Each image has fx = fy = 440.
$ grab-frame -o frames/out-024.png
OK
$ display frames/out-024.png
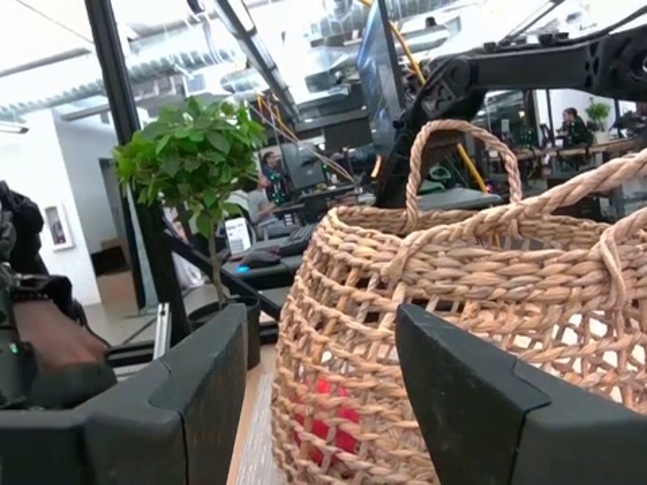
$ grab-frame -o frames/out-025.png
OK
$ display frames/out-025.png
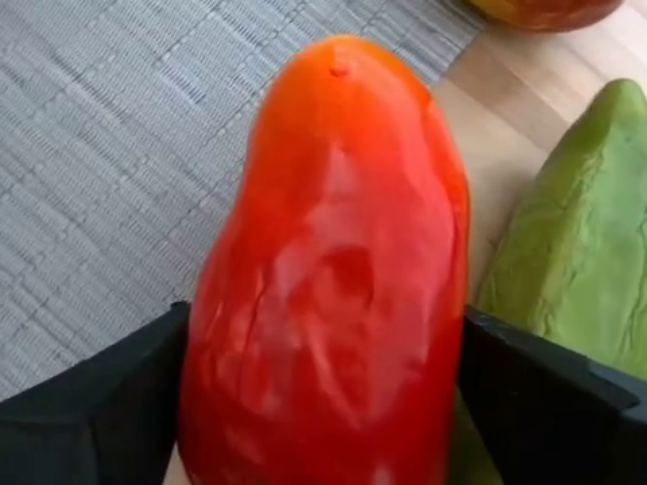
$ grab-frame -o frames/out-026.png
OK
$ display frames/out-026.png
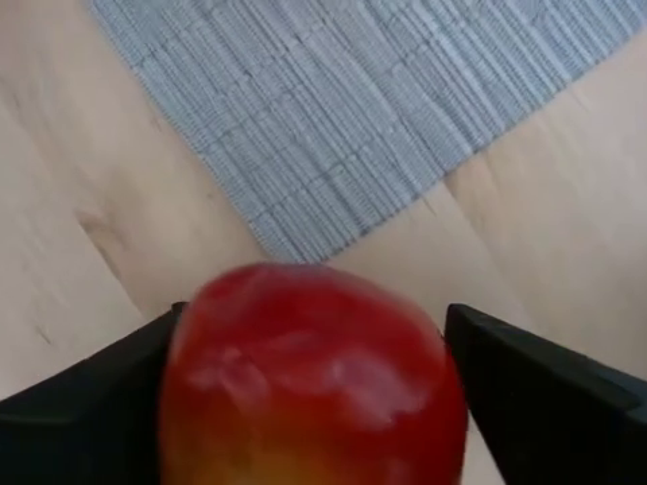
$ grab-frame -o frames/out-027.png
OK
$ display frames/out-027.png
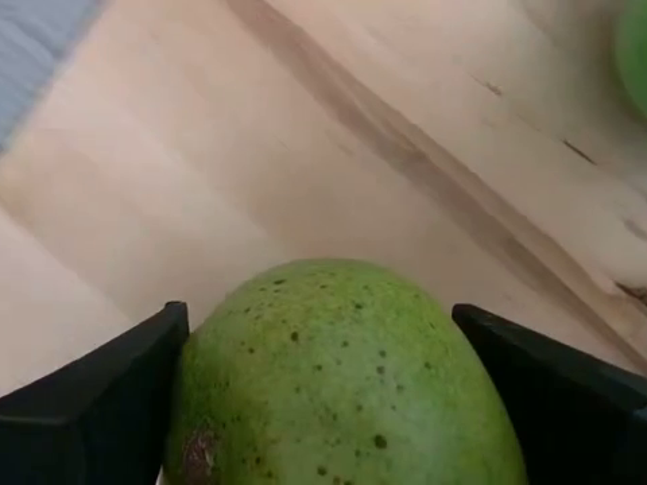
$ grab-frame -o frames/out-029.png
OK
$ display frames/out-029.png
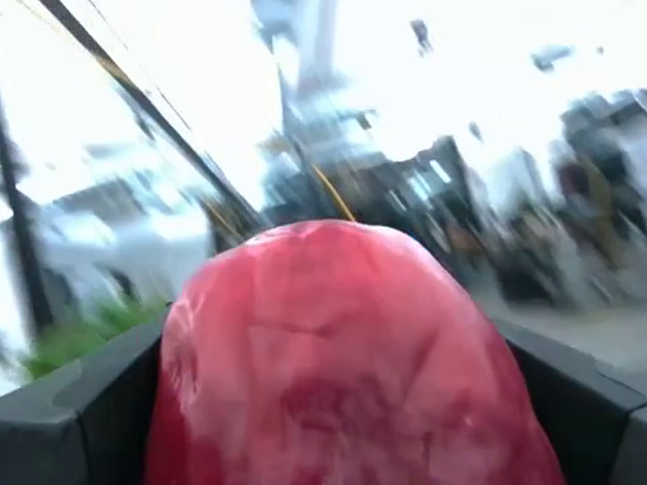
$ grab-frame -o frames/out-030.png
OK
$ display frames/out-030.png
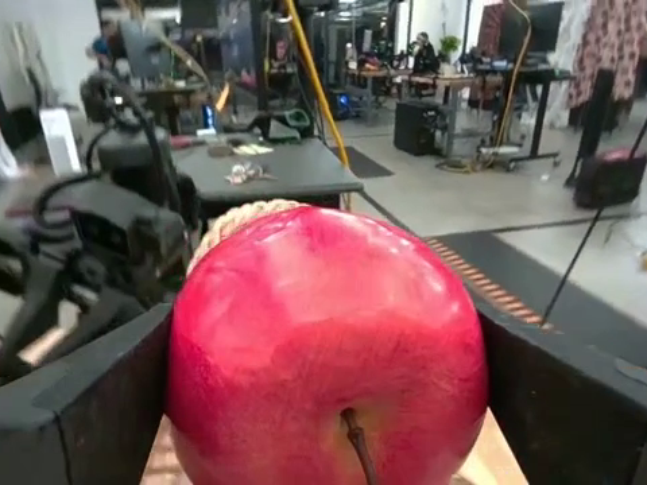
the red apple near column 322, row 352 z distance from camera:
3.2 inches
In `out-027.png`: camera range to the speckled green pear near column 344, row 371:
2.6 inches
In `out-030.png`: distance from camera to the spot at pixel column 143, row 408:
3.2 inches
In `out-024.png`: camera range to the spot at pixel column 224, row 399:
3.0 inches
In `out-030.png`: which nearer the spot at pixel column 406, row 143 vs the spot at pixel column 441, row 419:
The spot at pixel column 441, row 419
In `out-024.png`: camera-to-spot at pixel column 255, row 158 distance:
26.0 inches
